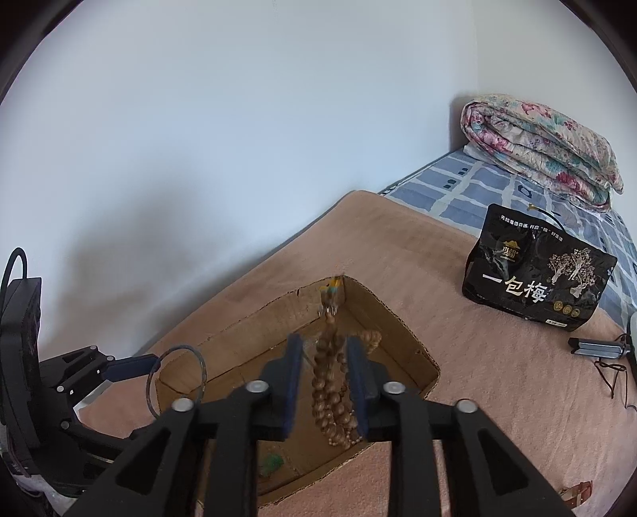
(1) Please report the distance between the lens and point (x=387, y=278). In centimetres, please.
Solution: 36.0 cm
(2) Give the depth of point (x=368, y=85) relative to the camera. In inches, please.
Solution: 15.7 in
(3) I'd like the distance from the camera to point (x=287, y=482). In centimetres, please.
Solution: 17.9 cm
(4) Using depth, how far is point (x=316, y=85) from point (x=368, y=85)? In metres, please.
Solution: 0.153 m
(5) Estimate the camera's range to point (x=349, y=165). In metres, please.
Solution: 0.484 m
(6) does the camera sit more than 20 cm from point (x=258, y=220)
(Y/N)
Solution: Y
